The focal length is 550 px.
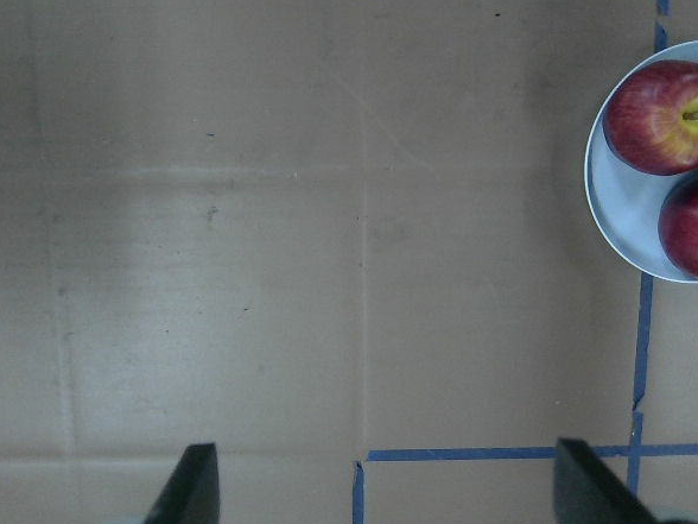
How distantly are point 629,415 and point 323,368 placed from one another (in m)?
0.26

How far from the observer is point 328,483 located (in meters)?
0.47

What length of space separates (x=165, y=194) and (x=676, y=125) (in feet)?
1.20

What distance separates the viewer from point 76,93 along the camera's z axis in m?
0.41

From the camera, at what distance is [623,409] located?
46.3 centimetres

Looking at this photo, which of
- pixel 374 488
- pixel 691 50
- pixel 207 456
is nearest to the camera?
pixel 207 456

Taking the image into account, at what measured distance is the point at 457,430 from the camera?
0.46 meters

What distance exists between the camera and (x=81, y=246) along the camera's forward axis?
43.1cm

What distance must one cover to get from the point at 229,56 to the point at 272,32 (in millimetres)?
37

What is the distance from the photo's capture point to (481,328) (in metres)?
0.45

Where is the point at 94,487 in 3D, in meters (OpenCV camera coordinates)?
(-0.213, 0.189, 0.459)

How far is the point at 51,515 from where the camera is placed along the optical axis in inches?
18.07

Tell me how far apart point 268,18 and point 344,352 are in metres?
0.27

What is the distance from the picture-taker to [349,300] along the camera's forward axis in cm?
44.4

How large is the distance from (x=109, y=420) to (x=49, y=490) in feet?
0.26

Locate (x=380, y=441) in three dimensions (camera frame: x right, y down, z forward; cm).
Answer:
(2.6, 15.0, 46.2)

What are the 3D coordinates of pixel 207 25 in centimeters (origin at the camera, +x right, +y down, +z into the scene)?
(-10.6, -17.7, 41.0)

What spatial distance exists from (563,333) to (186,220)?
0.32m

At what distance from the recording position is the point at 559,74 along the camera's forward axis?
42.1cm

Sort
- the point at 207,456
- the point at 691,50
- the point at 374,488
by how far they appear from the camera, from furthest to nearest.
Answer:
the point at 374,488
the point at 691,50
the point at 207,456

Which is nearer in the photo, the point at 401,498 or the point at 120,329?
the point at 120,329

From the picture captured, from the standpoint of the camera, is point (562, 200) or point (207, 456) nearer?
point (207, 456)
